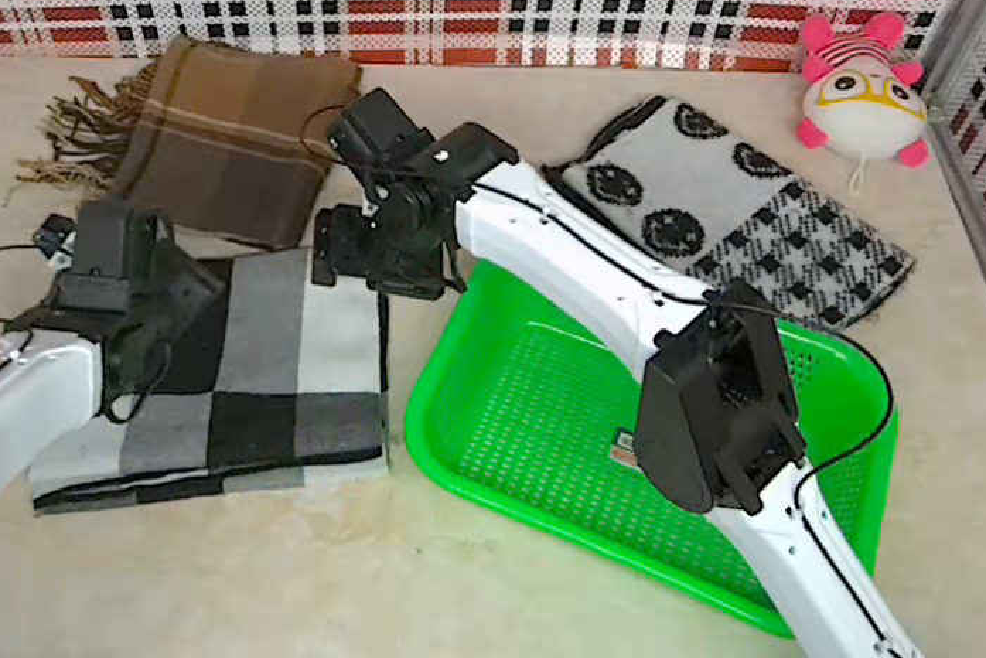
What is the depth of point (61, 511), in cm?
89.7
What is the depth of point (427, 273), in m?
0.90
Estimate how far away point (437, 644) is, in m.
0.83
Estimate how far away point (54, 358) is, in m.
0.63
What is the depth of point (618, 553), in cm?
79.0
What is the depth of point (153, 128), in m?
1.15
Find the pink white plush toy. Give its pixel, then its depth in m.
(865, 99), 1.109 m
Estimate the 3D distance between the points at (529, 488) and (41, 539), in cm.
42.1
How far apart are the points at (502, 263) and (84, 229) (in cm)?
29.7
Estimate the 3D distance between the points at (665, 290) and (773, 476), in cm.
13.5
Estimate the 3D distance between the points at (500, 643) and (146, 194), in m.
0.56
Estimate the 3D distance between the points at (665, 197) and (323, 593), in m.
0.51
